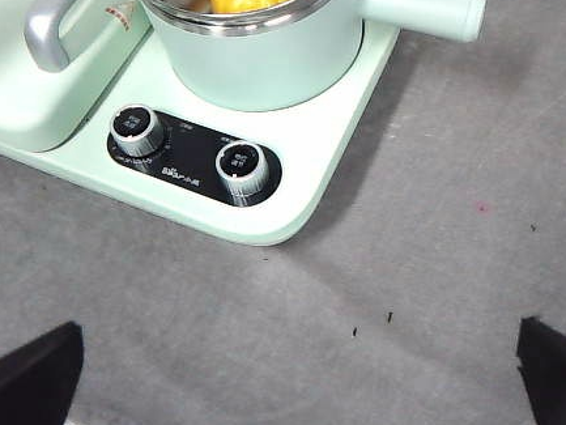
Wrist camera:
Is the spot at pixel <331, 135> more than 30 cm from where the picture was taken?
Yes.
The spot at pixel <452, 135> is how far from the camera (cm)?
46.3 cm.
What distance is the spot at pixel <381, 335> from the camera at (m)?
0.399 m.
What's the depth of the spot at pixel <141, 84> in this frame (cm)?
45.5 cm.
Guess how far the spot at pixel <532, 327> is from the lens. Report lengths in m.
0.117 m.
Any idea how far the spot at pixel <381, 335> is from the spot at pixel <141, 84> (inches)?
10.2 in.
